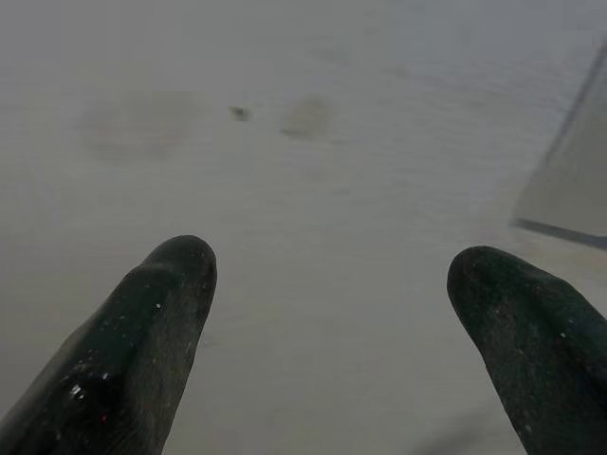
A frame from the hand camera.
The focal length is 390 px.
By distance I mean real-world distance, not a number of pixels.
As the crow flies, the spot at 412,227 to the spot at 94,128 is 224mm.
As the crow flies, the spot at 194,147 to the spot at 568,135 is 237mm.
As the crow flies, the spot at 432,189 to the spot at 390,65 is 84mm.
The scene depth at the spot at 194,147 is 254mm.
